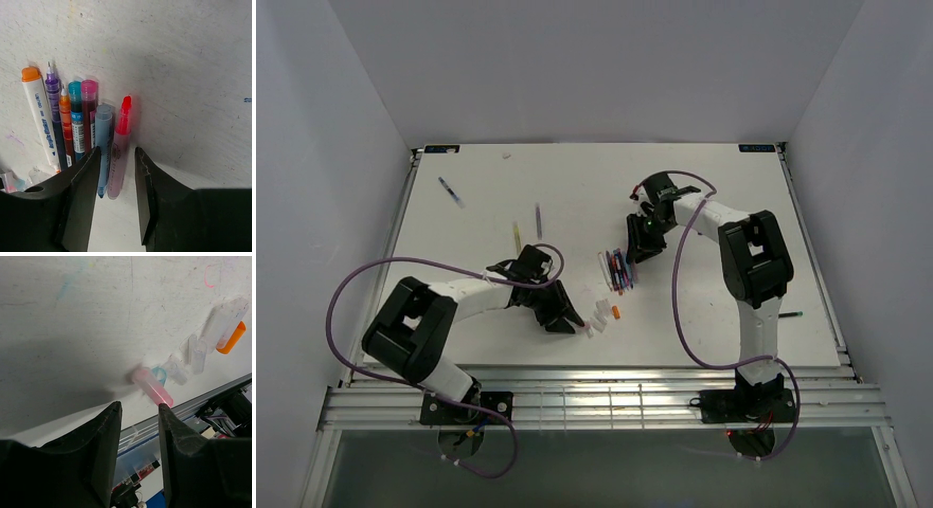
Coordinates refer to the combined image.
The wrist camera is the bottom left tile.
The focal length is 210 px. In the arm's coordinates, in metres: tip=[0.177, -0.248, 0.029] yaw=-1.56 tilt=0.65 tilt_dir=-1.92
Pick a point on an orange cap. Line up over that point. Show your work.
Orange cap: pixel (232, 339)
Where the gripper would land: (127, 391)
Error right in the picture ~ 0.096 m
Error up in the picture ~ 0.004 m
Picture right, in the arm's axes = (cos(yaw), sin(yaw)) = (cos(-1.56), sin(-1.56)) = (0.011, -1.000)
Picture up, in the arm's axes = (-sin(yaw), cos(yaw)) = (1.000, 0.011)
Move = error right * picture right + error up * picture up = 0.096 * (0.011, -1.000) + 0.004 * (1.000, 0.011) = (0.005, -0.096) m
Target = tip + move = (0.177, -0.248) + (0.005, -0.096) = (0.182, -0.344) m
Length of the move = sqrt(0.005**2 + (-0.096)**2) = 0.096 m
Lined up before moving (within 0.02 m)? 0.096 >= 0.02, so no
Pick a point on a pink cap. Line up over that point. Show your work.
Pink cap: pixel (152, 387)
Where the gripper would land: (127, 391)
Error right in the picture ~ 0.011 m
Error up in the picture ~ 0.016 m
Picture right, in the arm's axes = (cos(yaw), sin(yaw)) = (cos(-1.56), sin(-1.56)) = (0.011, -1.000)
Picture up, in the arm's axes = (-sin(yaw), cos(yaw)) = (1.000, 0.011)
Move = error right * picture right + error up * picture up = 0.011 * (0.011, -1.000) + 0.016 * (1.000, 0.011) = (0.016, -0.011) m
Target = tip + move = (0.177, -0.248) + (0.016, -0.011) = (0.193, -0.259) m
Length of the move = sqrt(0.016**2 + (-0.011)**2) = 0.019 m
Lined up before moving (within 0.02 m)? 0.019 < 0.02, so yes
